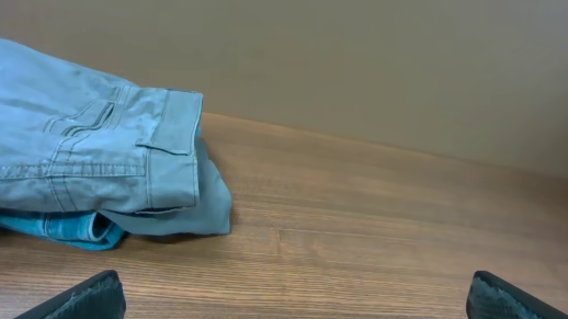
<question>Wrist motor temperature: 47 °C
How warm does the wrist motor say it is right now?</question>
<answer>The wrist motor temperature reads 47 °C.</answer>
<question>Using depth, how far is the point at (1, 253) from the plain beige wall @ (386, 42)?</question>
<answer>Approx. 553 mm</answer>
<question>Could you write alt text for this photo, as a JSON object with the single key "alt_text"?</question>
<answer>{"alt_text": "Folded blue fabric items on a wooden surface beside a plain wall, with dark gripper tips at the bottom corners."}</answer>
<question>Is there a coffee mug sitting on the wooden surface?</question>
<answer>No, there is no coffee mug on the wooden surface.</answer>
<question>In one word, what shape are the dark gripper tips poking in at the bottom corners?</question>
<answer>Pointed</answer>
